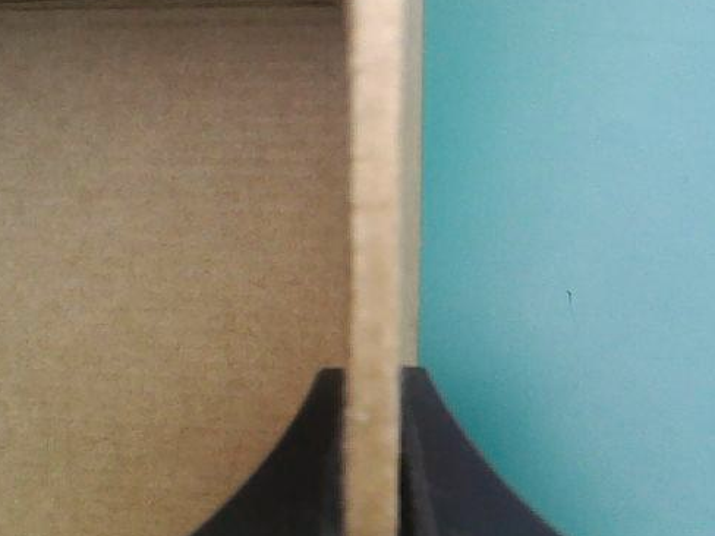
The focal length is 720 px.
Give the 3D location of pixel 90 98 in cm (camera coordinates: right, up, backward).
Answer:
(-6.3, 4.0, -17.0)

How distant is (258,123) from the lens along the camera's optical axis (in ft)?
0.55

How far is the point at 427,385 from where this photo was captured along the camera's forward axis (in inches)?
4.41

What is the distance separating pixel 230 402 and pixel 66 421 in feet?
0.13

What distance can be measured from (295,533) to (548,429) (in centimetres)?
31.4

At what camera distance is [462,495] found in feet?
0.27

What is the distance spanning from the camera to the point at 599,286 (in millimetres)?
381

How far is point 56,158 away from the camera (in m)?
0.17

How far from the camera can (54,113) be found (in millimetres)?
171

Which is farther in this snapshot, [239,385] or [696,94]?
[696,94]

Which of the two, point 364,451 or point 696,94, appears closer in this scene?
point 364,451

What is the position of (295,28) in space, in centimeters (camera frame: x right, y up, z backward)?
(-1.4, 5.5, -16.4)

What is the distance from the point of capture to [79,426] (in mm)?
180

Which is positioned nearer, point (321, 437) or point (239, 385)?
point (321, 437)

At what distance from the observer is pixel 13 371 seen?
18.0 centimetres

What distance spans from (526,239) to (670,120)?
103 millimetres

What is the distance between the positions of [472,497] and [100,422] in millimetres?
124

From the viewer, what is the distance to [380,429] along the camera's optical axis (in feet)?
0.28

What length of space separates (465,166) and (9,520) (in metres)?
0.30

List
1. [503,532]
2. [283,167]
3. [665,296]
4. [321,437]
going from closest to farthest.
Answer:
[503,532] < [321,437] < [283,167] < [665,296]

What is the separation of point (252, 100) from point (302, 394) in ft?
0.23

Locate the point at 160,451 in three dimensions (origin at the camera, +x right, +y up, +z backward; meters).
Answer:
(-0.048, -0.044, -0.180)

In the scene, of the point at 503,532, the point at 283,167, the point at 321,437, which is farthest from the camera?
the point at 283,167
